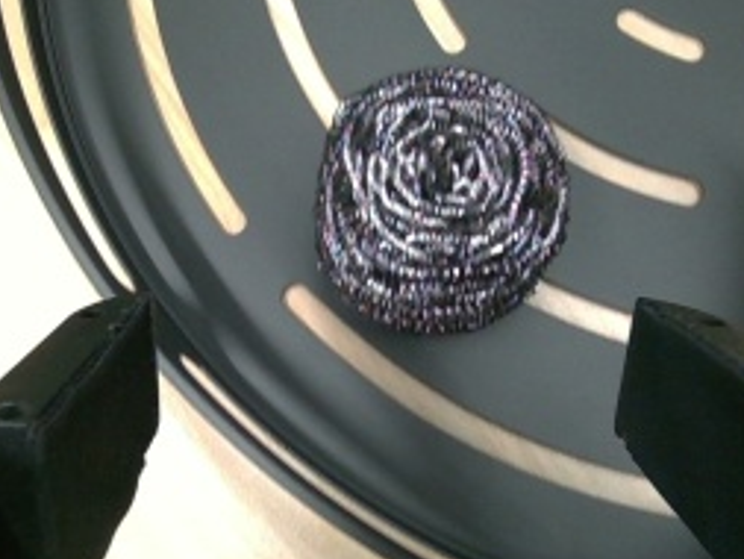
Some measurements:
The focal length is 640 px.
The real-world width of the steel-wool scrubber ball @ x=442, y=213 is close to 0.05 m.
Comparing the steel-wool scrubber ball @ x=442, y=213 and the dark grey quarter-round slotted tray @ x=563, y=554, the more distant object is the dark grey quarter-round slotted tray.
